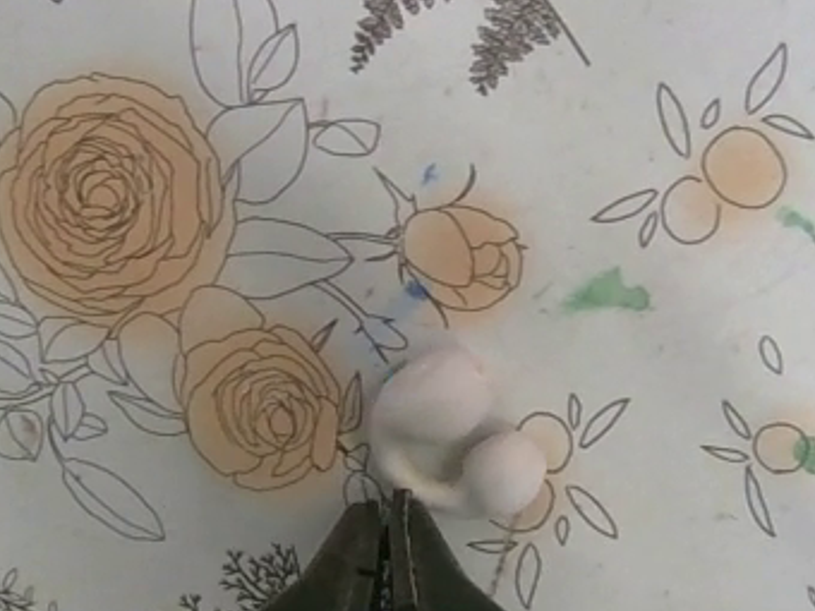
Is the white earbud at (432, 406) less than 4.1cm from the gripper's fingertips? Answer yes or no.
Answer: yes
